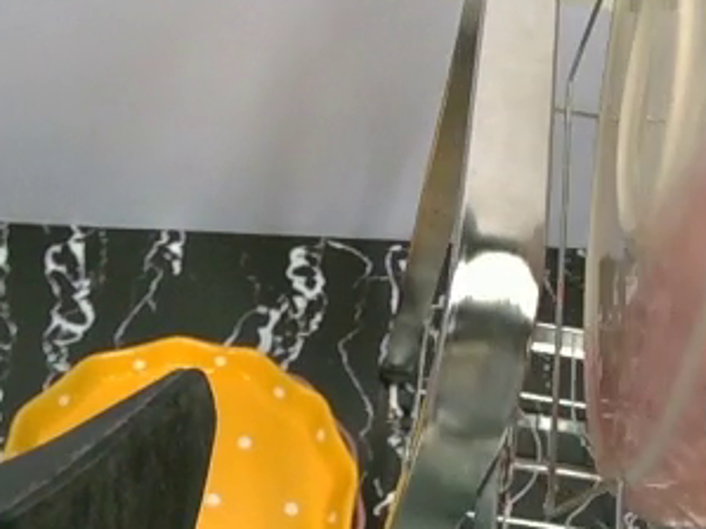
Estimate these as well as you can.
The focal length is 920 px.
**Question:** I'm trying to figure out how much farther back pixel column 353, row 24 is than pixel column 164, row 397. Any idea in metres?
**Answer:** 0.379 metres.

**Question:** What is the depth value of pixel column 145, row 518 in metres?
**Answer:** 0.121 metres.

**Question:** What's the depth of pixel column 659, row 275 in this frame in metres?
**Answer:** 0.167 metres.

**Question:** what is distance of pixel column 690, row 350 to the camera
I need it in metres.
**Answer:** 0.146 metres.

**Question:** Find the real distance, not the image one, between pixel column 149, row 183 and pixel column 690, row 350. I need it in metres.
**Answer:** 0.536 metres.

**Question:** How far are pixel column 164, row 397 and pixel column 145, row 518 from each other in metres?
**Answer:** 0.017 metres.

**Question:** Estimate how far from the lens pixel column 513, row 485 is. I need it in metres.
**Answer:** 0.595 metres.

